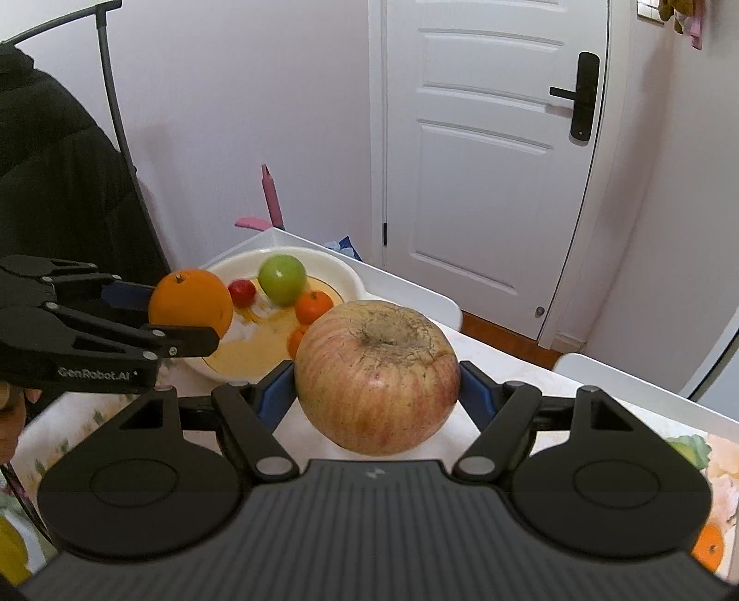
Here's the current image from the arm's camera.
Tell me the distance from the viewpoint to point [363, 139]. Answer in centimetres. Digits only.
Answer: 125.6
Checking: how far is point [498, 436] from my camera right now in centimetres? Digits only.
Answer: 6.7
For point [399, 376] and point [182, 307], whose distance to the camera is larger?
Answer: point [182, 307]
Distance from point [399, 376] to point [420, 116] in centimetres? Digits only.
Answer: 121.5
Which object has the greater depth, point [347, 203] or point [337, 335]?
Answer: point [347, 203]
